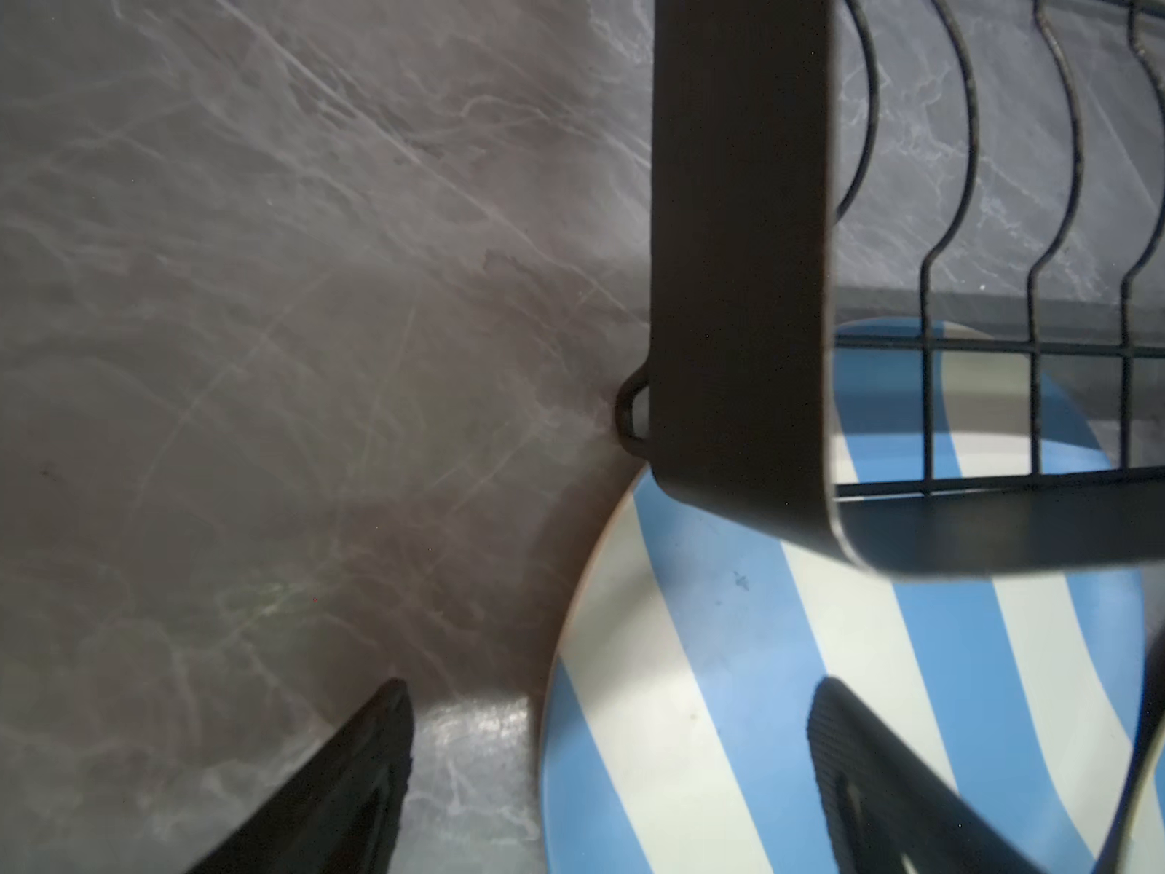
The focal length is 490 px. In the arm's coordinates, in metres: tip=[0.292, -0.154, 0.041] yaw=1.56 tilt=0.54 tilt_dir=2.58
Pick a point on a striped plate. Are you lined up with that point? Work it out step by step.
Striped plate: pixel (689, 679)
Where the gripper would land: (584, 644)
Gap right in the image ≈ 0.029 m
Gap up in the image ≈ -0.013 m
Image right, in the arm's axes = (cos(yaw), sin(yaw)) = (cos(1.56), sin(1.56)) = (0.011, 1.000)
Image up, in the arm's axes = (-sin(yaw), cos(yaw)) = (-1.000, 0.011)
Move = gap right × image right + gap up × image up = 0.029 × (0.011, 1.000) + (-0.013) × (-1.000, 0.011) = (0.013, 0.029) m
New position = tip + move = (0.292, -0.154) + (0.013, 0.029) = (0.305, -0.125) m
Length of the move = √(0.013² + 0.029²) = 0.032 m
Lined up (within 0.02 m)? 0.032 ≥ 0.02, so no
